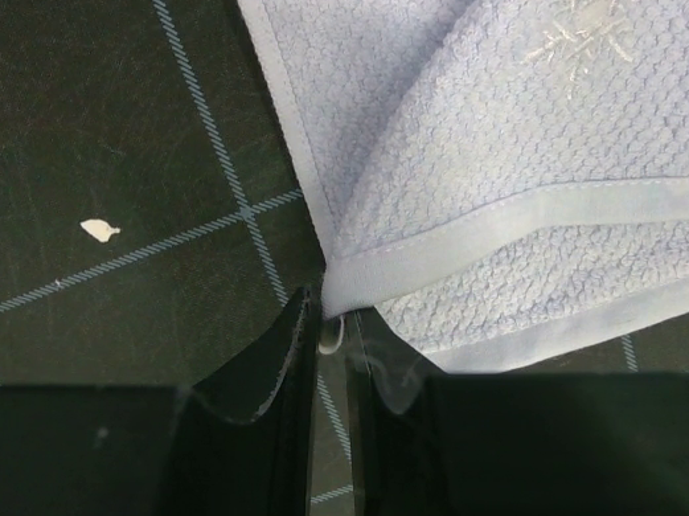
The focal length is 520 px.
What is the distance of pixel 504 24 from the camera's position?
0.138 m

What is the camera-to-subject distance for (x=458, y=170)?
0.490ft

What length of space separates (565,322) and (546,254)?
25mm

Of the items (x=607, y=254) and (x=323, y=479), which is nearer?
(x=607, y=254)

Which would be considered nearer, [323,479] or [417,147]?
[417,147]

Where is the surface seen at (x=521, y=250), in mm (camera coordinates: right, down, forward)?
(56, -2, 164)

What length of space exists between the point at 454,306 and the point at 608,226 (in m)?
0.054

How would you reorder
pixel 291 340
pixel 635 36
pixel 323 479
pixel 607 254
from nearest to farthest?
1. pixel 291 340
2. pixel 635 36
3. pixel 607 254
4. pixel 323 479

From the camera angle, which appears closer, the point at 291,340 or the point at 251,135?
the point at 291,340

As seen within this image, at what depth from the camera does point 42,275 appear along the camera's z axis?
0.167 metres

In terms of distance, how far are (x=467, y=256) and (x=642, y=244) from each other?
58 mm

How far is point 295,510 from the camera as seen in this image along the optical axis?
0.237 feet

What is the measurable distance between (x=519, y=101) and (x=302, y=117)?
0.063 meters

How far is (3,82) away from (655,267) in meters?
0.210

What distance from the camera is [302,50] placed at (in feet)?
0.484

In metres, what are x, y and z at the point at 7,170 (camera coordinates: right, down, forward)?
(-0.104, -0.027, 0.158)

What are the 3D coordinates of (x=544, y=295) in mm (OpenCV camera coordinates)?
(65, 12, 169)

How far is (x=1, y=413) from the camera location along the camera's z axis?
3.4cm

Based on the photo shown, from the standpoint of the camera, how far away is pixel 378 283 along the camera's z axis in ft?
0.507

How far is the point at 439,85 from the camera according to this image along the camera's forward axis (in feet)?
0.462

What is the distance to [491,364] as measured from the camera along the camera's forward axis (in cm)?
17.5

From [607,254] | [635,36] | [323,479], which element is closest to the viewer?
[635,36]

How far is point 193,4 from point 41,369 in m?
0.130
